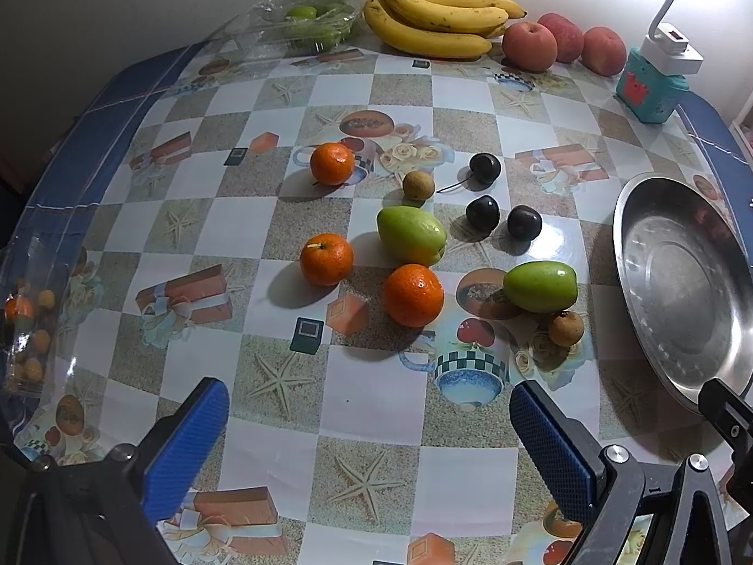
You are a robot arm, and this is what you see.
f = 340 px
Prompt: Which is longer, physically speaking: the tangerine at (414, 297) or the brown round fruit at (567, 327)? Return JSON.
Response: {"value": "tangerine"}

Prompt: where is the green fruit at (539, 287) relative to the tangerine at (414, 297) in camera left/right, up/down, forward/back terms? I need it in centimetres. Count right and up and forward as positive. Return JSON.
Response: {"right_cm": 8.5, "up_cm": 0.6, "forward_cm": -0.2}

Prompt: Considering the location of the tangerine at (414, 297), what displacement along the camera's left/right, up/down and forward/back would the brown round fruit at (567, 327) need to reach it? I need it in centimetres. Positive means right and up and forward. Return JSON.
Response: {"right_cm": -10.6, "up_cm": 2.1, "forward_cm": 0.6}

